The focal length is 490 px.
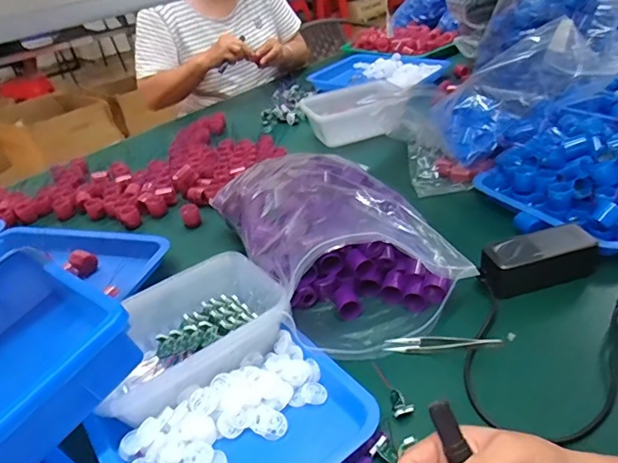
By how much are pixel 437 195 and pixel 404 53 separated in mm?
814

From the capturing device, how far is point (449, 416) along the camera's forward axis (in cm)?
28.6

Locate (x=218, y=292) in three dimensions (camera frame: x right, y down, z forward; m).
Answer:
(-0.109, 0.075, 0.597)

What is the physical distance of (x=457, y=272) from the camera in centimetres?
53.8

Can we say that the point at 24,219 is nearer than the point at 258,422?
No

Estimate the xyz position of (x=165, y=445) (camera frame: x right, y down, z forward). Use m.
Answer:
(-0.132, 0.199, 0.453)

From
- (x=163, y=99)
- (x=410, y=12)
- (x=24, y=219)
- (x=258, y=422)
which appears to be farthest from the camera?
(x=410, y=12)

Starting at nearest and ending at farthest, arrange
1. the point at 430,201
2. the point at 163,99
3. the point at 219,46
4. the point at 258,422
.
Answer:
the point at 258,422, the point at 430,201, the point at 219,46, the point at 163,99

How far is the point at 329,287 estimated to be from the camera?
621mm

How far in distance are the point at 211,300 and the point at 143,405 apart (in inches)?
6.01

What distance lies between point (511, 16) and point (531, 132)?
1.022 ft

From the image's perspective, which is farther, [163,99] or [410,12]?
[410,12]

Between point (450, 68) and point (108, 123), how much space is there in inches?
76.22

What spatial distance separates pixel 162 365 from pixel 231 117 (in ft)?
2.699

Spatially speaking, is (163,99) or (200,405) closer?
(200,405)

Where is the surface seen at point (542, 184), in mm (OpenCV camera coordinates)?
(341, -68, 691)

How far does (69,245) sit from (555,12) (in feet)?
3.218

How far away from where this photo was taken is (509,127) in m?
0.829

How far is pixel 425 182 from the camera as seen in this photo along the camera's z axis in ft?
2.803

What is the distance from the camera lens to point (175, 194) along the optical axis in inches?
36.02

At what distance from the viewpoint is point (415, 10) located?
1755 millimetres

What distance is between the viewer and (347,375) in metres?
0.480

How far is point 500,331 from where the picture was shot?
0.537 m
